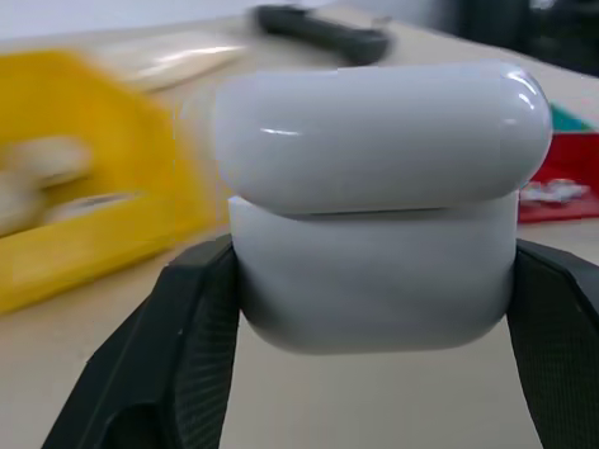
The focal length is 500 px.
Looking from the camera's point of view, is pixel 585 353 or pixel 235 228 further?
pixel 235 228

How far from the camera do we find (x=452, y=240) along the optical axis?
3.21 inches

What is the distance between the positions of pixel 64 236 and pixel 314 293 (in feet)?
0.658

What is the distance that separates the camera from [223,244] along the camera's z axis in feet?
0.306

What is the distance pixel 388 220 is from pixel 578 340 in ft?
0.108

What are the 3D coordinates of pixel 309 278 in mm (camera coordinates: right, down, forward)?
(2, 9, 85)

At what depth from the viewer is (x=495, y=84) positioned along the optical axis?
0.075m

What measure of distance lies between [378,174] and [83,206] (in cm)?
26.0

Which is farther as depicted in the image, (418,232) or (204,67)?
(204,67)

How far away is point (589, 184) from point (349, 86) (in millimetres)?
392

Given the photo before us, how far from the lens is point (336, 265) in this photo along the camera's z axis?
3.30 inches

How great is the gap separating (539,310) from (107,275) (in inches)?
9.66

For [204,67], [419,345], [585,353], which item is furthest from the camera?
[204,67]

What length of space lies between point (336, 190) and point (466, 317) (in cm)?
3.2

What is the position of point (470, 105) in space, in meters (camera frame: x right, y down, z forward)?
(0.025, -0.018, 0.073)

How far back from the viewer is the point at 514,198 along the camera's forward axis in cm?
8.4

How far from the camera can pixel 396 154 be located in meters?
0.074

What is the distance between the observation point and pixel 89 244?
257 millimetres

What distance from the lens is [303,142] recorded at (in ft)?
0.246

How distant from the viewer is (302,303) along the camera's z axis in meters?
0.087

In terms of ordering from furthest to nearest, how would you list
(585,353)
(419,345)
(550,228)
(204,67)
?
(204,67) → (550,228) → (419,345) → (585,353)

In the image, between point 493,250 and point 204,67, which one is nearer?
point 493,250

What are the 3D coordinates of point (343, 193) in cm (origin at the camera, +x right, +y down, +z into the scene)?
(0.7, -0.5, 7.6)
